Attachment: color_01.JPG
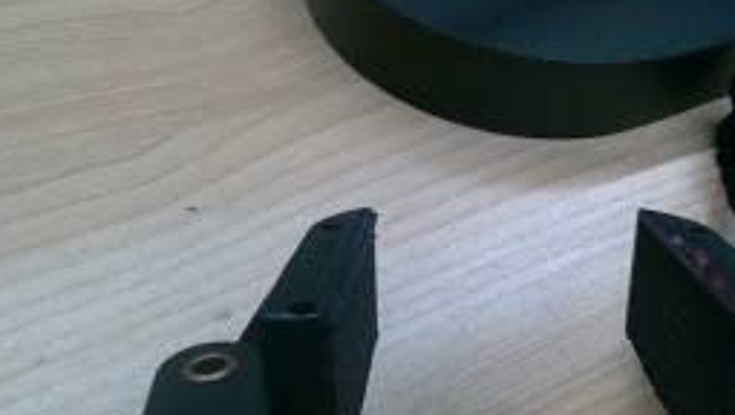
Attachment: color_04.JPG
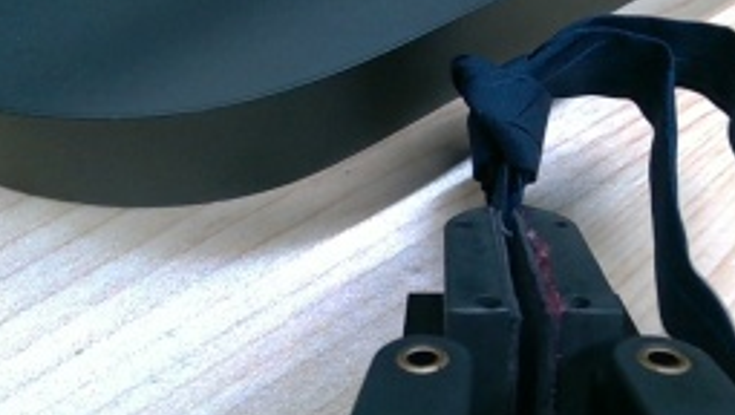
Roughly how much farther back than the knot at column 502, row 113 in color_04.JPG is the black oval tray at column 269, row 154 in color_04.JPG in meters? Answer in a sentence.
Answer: From the camera, the black oval tray at column 269, row 154 in color_04.JPG is more distant than the knot at column 502, row 113 in color_04.JPG by 0.02 metres.
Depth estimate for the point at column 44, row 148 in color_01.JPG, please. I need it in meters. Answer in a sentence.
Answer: Along the camera's viewing axis, the point at column 44, row 148 in color_01.JPG is 0.17 metres out.
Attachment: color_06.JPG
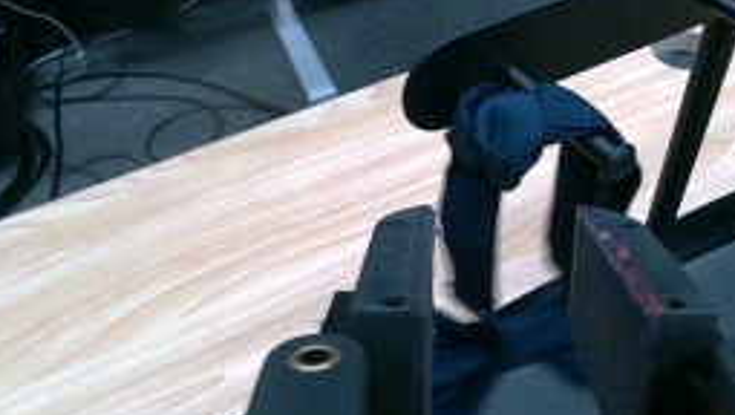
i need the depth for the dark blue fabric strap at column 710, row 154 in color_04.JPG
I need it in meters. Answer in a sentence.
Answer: The dark blue fabric strap at column 710, row 154 in color_04.JPG appears at a camera distance of 0.14 metres.
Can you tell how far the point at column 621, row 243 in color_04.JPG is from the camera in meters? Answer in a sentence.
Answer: Seen from the camera, the point at column 621, row 243 in color_04.JPG lies at a depth of 0.13 metres.
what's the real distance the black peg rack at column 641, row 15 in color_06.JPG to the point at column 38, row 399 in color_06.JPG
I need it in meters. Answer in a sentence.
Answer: The 3D distance between the black peg rack at column 641, row 15 in color_06.JPG and the point at column 38, row 399 in color_06.JPG comes to 0.32 metres.
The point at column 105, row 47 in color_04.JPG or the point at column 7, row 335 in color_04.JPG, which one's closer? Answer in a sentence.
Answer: Between the point at column 7, row 335 in color_04.JPG and the point at column 105, row 47 in color_04.JPG, the one that comes first in depth is the point at column 7, row 335 in color_04.JPG.
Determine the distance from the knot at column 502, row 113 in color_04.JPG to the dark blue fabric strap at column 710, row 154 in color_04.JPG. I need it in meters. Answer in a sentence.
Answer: As the crow flies, the knot at column 502, row 113 in color_04.JPG to the dark blue fabric strap at column 710, row 154 in color_04.JPG is 0.07 metres.
